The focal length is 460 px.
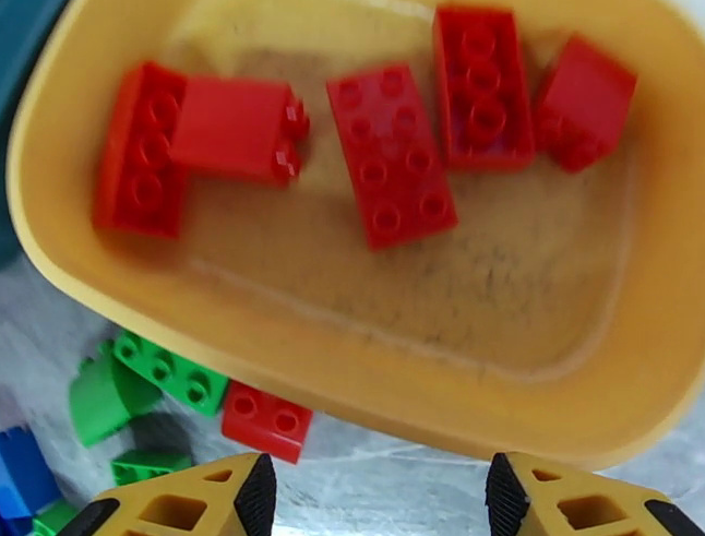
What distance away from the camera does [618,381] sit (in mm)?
137

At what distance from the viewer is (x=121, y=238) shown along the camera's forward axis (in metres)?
0.159

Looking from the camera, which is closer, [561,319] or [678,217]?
[678,217]

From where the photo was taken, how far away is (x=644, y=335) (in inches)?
5.50

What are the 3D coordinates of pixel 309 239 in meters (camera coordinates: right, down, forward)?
(-0.016, -0.011, 0.175)

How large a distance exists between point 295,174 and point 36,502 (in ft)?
0.670

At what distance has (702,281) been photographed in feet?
0.378

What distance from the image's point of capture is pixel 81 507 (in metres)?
0.180

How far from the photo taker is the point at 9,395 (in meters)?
0.184

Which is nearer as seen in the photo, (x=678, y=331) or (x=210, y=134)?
(x=678, y=331)

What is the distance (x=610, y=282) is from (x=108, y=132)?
0.213m

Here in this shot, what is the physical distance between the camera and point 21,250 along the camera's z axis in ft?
0.582

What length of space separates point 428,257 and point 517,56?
8.4 centimetres

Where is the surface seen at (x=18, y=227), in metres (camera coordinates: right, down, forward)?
(-0.108, -0.011, 0.117)

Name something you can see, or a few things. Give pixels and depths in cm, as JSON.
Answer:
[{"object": "yellow tub", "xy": [693, 239], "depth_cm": 12.5}]

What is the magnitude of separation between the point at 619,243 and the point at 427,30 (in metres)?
0.121

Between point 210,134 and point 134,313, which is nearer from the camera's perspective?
point 134,313

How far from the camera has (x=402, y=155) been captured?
0.505 feet
